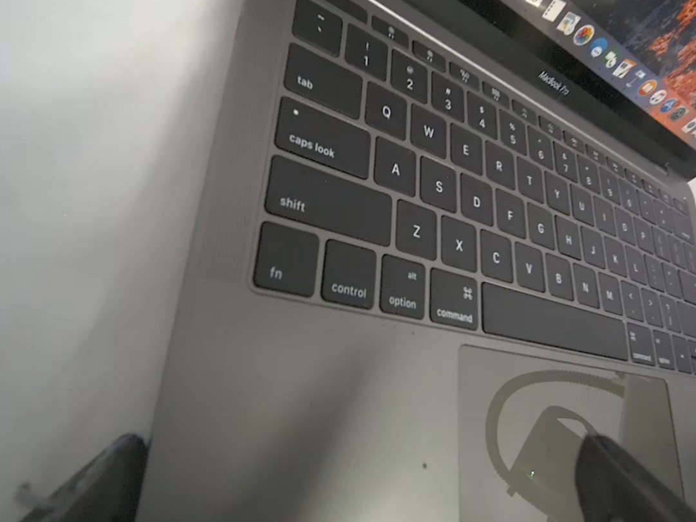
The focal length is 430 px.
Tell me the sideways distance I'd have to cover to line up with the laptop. 70 millimeters right.
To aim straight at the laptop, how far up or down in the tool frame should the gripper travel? 74 millimeters up.
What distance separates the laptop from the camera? Around 188 millimeters.
